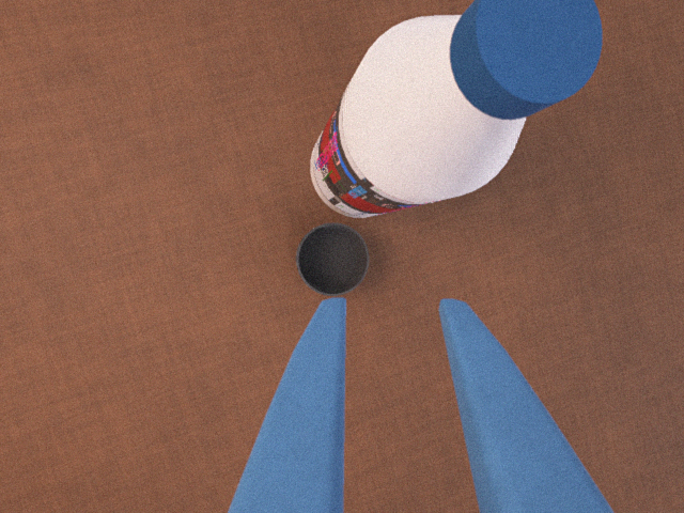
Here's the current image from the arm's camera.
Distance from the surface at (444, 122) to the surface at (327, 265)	6.1 in
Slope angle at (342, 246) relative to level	0 deg
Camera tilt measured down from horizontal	79 deg
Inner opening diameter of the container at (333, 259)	1.5 in
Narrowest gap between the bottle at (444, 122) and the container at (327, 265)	0.3 in
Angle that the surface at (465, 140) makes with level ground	64 deg
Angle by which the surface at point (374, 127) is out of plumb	26 deg
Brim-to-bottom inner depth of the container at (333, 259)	0.9 in
